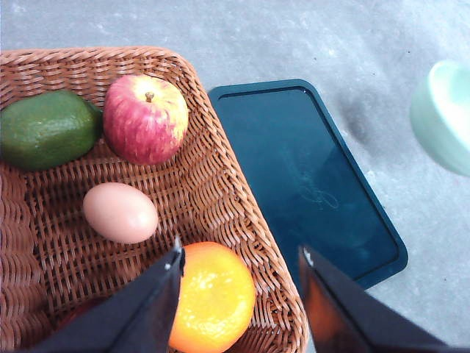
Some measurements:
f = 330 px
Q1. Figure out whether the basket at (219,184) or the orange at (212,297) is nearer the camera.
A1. the orange

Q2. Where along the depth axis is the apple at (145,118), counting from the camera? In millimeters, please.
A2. 263 mm

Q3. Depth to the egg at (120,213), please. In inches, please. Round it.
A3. 10 in

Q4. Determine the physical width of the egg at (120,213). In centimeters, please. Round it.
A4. 5 cm

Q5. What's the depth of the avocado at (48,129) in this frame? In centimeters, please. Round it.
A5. 25 cm

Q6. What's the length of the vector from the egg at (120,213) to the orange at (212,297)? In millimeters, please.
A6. 93 mm

